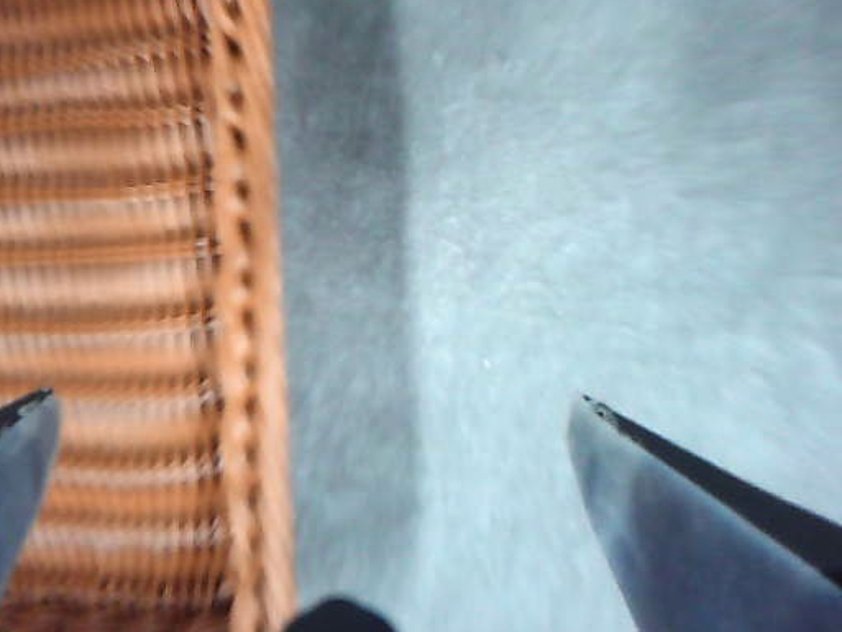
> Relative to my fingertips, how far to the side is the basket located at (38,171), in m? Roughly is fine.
left 0.09 m
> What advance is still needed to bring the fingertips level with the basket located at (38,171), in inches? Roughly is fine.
about 5 in
